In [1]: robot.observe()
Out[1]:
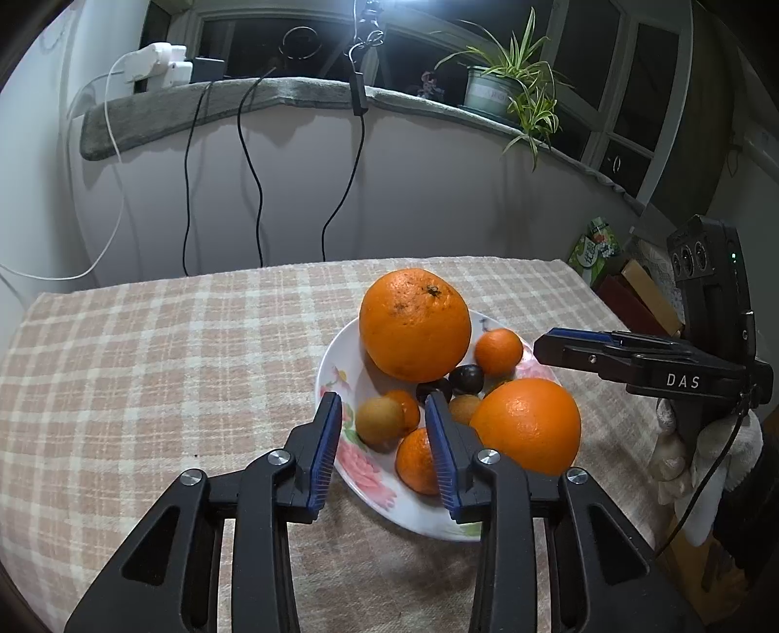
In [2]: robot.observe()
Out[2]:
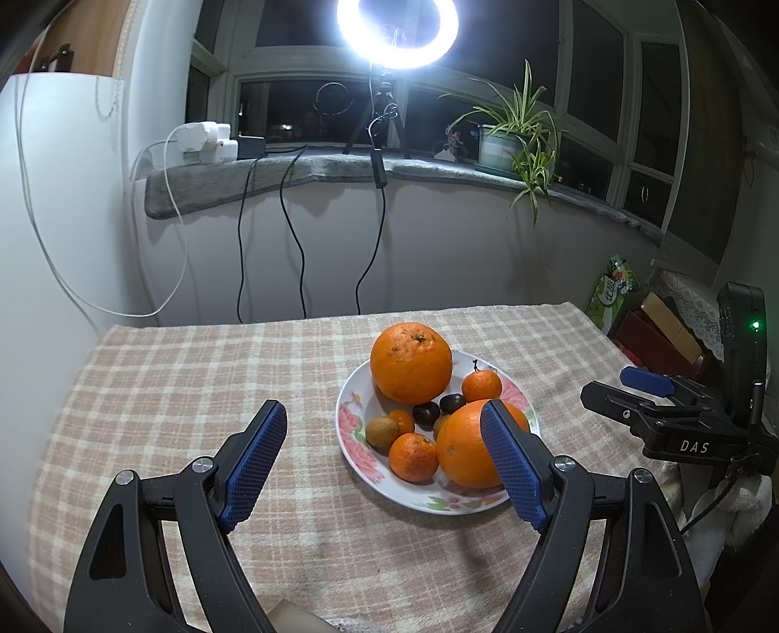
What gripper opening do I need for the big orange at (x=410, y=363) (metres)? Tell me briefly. Roughly 0.070 meters.
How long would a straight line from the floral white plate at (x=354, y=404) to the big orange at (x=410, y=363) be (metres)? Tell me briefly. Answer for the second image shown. Roughly 0.060 meters in a straight line.
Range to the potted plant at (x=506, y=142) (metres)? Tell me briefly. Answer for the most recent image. Around 0.522 meters.
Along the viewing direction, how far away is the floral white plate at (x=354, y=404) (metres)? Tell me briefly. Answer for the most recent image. The depth is 0.249 meters.
